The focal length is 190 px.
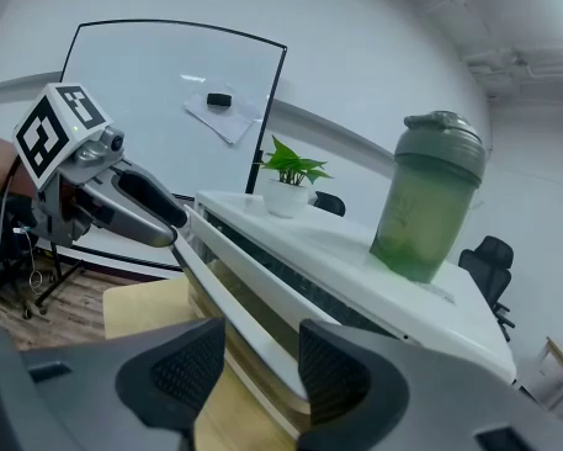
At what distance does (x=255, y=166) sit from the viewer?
0.932 meters

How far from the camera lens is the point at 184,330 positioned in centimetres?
6.9

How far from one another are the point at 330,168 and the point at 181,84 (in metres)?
1.122

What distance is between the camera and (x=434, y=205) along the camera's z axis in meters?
0.131

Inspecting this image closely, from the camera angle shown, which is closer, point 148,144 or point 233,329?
point 233,329

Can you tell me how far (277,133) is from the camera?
118.7cm

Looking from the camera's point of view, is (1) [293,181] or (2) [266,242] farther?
(1) [293,181]

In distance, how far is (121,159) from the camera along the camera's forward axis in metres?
0.170

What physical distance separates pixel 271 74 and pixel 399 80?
3.712 ft

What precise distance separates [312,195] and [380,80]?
3.383ft

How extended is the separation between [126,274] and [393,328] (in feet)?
5.722

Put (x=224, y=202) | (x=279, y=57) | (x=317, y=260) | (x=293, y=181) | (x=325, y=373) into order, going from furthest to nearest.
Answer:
(x=279, y=57) > (x=224, y=202) > (x=293, y=181) > (x=317, y=260) > (x=325, y=373)

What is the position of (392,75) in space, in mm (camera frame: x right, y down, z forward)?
(886, -1160, 1112)

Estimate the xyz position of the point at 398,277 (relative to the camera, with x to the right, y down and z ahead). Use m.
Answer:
(0.104, 0.046, 0.147)

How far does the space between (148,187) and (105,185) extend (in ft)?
0.195

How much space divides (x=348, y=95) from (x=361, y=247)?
131.6cm

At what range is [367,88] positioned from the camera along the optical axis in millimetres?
1101

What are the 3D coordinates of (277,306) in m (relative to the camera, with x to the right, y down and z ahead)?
(-0.002, 0.057, 0.124)

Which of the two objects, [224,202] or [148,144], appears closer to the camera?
[224,202]

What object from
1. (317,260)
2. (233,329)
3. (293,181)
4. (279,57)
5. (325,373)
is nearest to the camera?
(325,373)

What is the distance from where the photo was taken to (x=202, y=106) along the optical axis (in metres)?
0.755

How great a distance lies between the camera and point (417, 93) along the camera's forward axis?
3.988 feet

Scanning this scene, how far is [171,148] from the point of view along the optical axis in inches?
30.73
